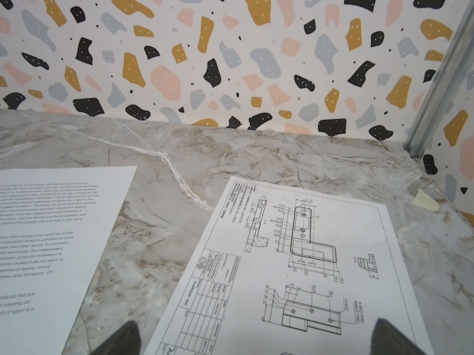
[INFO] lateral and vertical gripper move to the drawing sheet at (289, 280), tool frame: 3cm right and 7cm down
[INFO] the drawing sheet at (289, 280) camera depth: 21cm
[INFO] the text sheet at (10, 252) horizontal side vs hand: left
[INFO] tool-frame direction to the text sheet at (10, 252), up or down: down
